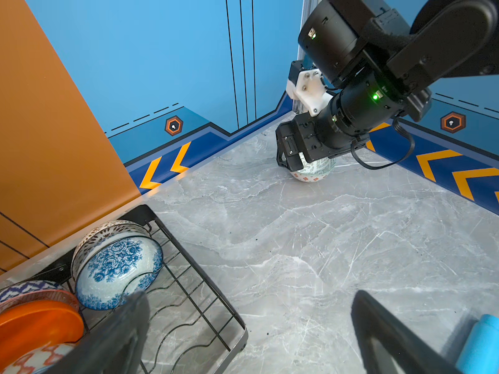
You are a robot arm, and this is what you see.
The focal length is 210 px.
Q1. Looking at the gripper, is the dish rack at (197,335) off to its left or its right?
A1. left

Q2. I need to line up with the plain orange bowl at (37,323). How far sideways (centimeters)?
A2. 26.8 cm left

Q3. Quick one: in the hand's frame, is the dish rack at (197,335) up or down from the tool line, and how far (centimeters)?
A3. 24.9 cm down

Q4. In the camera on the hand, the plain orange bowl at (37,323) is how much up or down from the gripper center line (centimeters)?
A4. 17.9 cm down

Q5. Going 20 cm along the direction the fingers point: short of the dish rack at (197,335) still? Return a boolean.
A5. false

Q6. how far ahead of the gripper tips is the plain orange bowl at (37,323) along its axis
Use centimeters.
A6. about 10.4 cm

